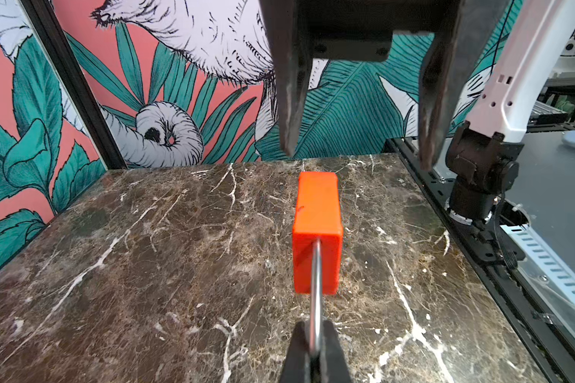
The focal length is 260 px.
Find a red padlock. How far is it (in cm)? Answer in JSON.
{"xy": [316, 221], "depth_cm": 10.6}
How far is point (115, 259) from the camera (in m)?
0.40
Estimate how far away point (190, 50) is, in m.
0.56
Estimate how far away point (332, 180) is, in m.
0.13
